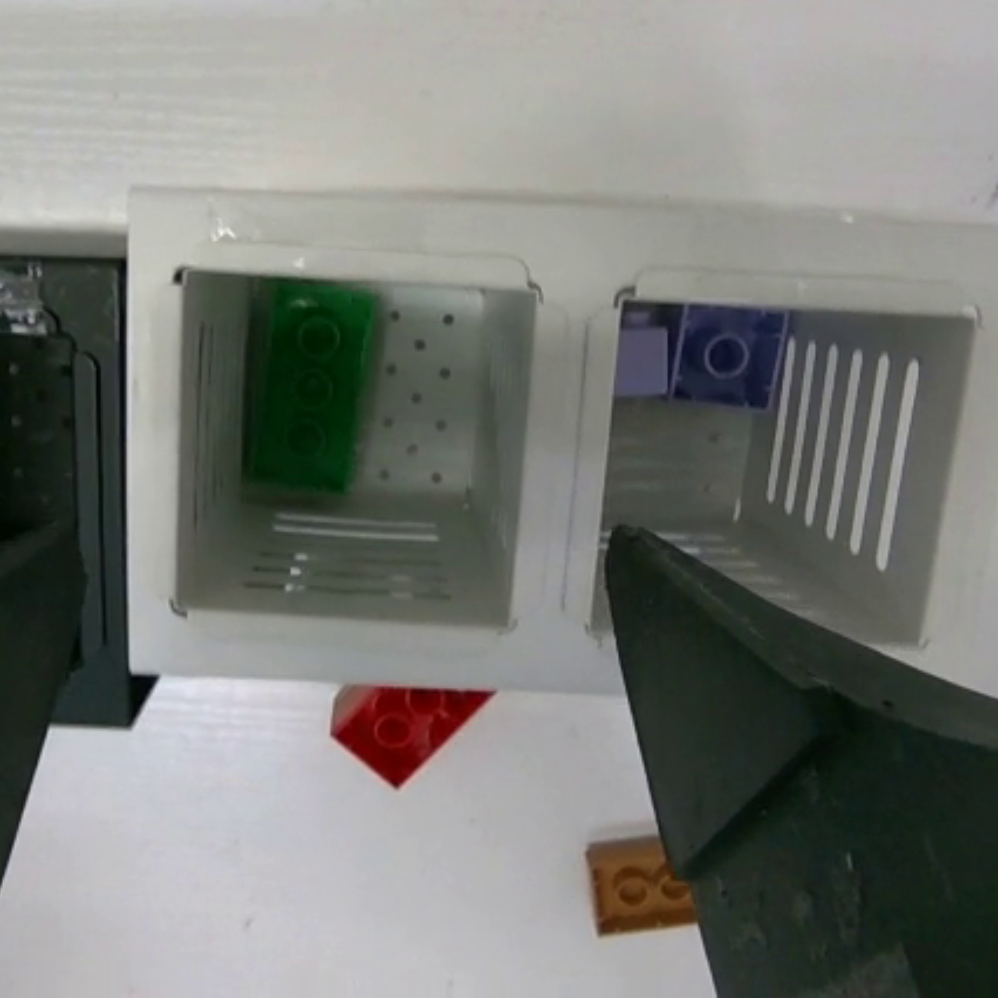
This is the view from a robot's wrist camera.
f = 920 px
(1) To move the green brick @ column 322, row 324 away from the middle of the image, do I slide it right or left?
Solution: left
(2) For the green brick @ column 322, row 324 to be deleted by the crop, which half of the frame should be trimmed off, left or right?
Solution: left
